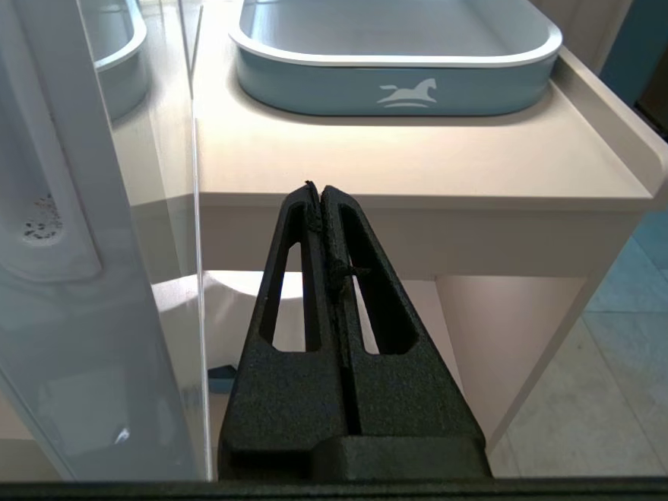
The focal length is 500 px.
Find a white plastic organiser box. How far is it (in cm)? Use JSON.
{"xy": [369, 38], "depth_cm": 63.8}
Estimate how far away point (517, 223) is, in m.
0.419
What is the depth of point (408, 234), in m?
0.424
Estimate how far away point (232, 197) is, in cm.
40.3
